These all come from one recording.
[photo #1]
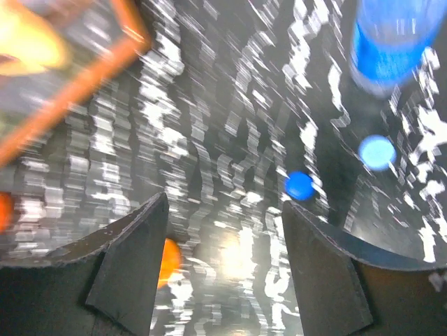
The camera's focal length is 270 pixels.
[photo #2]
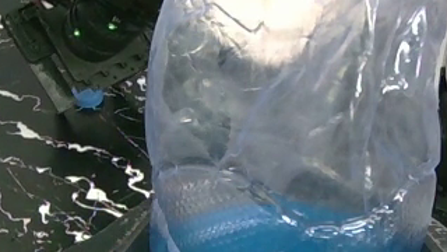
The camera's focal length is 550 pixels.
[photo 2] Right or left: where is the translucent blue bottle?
Right.

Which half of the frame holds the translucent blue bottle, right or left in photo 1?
Right.

